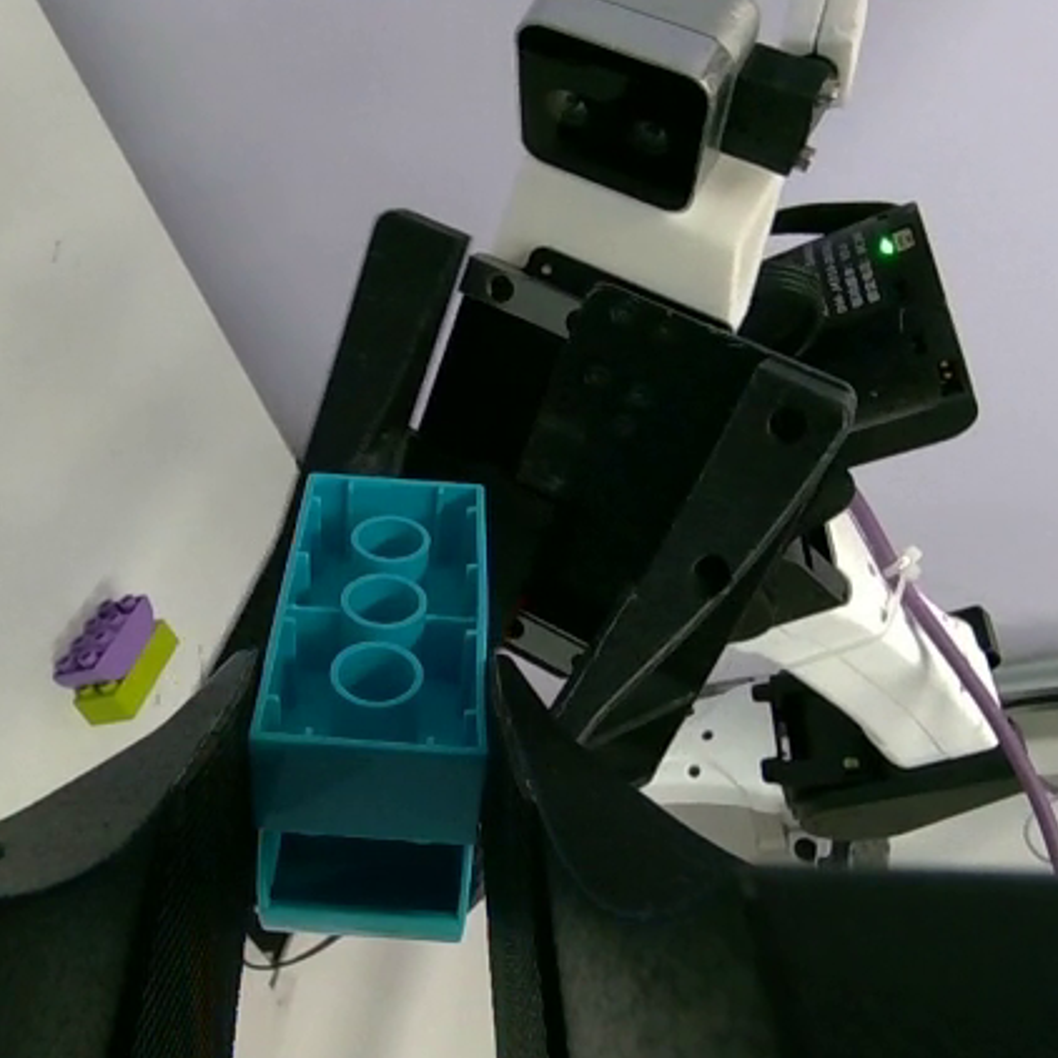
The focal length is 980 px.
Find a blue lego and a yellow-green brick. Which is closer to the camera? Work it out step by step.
Blue lego: pixel (369, 745), depth: about 12.4 cm
Yellow-green brick: pixel (111, 700), depth: about 53.5 cm
Depths: 12.4 < 53.5
Closer: blue lego
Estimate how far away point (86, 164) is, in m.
0.648
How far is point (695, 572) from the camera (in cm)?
19.7
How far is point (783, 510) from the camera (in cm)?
19.2
